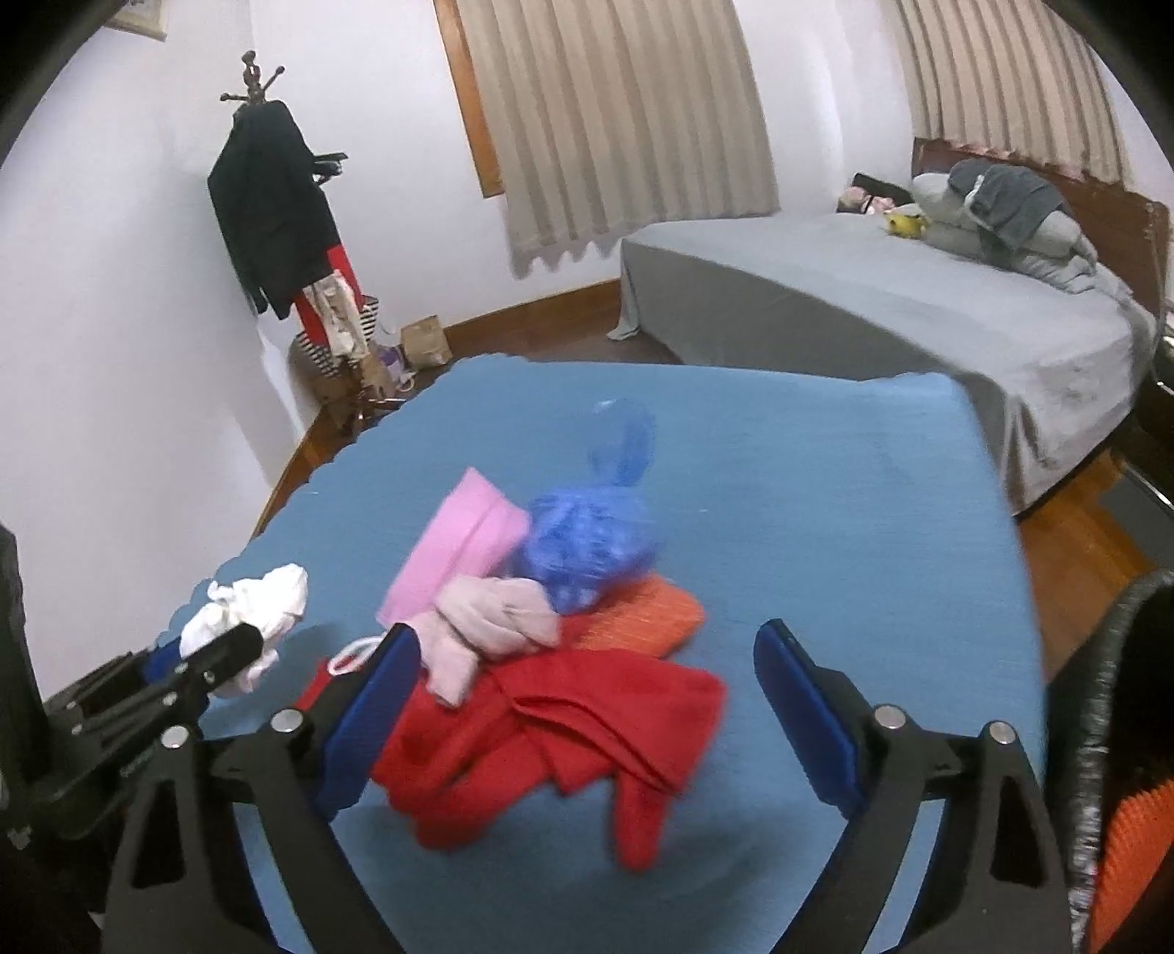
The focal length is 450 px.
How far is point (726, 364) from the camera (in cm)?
126.8
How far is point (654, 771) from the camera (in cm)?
13.6
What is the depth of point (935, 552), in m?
0.193
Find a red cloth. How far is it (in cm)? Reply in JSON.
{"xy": [558, 742], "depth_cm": 13.9}
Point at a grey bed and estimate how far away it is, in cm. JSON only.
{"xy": [881, 316], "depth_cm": 62.4}
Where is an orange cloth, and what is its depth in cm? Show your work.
Location: (639, 617)
Edge pixels: (590, 609), (704, 620)
Span in pixels = √((704 - 590)² + (620 - 609)²) = 115 px
Real span ≈ 5.1 cm
Depth = focal length · real span / span in pixels = 450 · 5.1 / 115 = 20.0 cm
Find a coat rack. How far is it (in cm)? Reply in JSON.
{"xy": [279, 221], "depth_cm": 94.9}
